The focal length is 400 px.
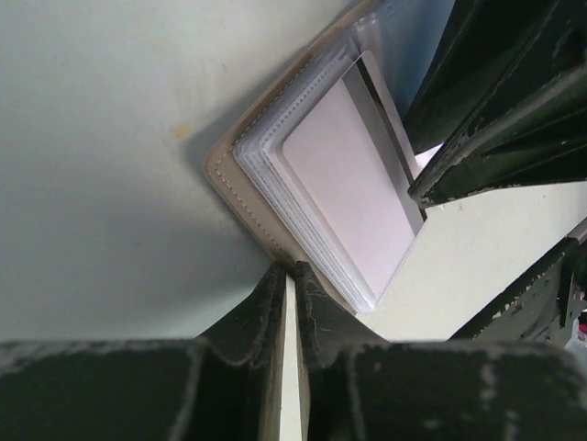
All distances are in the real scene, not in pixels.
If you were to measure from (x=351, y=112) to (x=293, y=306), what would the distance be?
7.9 centimetres

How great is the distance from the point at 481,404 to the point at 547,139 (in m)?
0.115

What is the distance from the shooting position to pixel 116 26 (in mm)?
102

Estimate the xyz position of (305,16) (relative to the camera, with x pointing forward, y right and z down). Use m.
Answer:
(0.136, 0.004, -0.070)

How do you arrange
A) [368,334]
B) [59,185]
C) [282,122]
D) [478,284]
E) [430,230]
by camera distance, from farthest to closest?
[478,284] > [430,230] > [282,122] > [59,185] > [368,334]

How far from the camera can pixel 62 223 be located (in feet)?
0.343

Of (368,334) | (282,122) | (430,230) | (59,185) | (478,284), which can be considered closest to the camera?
(368,334)

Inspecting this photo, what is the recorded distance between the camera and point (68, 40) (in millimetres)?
97

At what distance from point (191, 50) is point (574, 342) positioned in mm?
497

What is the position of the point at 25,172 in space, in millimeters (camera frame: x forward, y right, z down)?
(97, -67, -12)

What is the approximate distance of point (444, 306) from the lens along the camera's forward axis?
24.1 centimetres

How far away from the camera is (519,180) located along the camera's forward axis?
0.139 metres

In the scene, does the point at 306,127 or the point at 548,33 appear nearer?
the point at 548,33

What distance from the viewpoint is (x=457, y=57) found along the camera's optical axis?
0.136 meters

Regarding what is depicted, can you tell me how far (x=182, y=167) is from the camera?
0.398 feet

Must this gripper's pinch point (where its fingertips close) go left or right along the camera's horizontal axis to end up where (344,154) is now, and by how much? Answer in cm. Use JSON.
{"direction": "right", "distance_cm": 2.0}

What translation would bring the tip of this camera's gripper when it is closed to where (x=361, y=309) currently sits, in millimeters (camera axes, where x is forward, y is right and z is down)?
(20, 31, 20)

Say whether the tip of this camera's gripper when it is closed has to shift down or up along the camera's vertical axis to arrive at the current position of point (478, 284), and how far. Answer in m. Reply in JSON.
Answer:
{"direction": "down", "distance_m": 0.024}

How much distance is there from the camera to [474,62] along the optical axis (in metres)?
0.138

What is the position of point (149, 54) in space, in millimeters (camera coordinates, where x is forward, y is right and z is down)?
(109, -40, -46)

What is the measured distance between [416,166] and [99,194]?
0.128 m

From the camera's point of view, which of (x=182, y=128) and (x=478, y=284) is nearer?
(x=182, y=128)

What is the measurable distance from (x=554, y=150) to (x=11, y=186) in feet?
0.531

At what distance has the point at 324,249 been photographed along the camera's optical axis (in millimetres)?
146

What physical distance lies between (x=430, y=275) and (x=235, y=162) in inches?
5.71

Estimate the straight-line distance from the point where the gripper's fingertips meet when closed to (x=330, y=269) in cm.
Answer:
1.6

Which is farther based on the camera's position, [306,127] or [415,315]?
[415,315]
